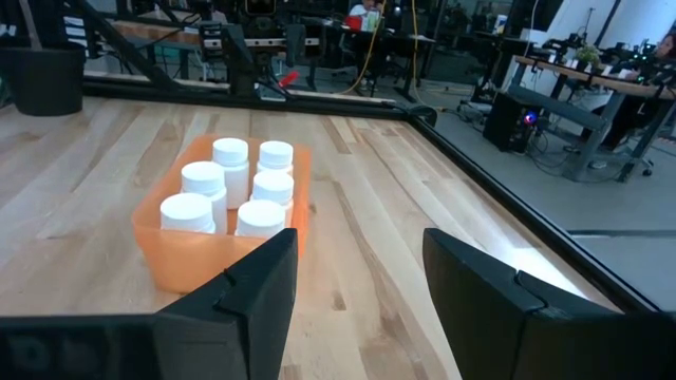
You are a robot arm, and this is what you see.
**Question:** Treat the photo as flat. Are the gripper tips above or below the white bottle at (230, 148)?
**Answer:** Below.

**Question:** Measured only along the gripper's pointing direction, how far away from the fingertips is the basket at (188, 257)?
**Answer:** 11.0cm.

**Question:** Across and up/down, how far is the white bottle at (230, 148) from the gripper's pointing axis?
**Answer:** Left: 11.3cm and down: 2.3cm.

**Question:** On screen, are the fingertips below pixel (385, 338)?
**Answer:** No.

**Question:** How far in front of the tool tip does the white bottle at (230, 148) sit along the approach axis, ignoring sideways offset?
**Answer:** 23.0cm.

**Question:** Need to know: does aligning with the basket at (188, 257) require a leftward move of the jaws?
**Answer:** Yes.

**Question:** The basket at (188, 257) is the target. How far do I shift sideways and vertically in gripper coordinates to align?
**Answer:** Left: 11.3cm and down: 7.1cm.

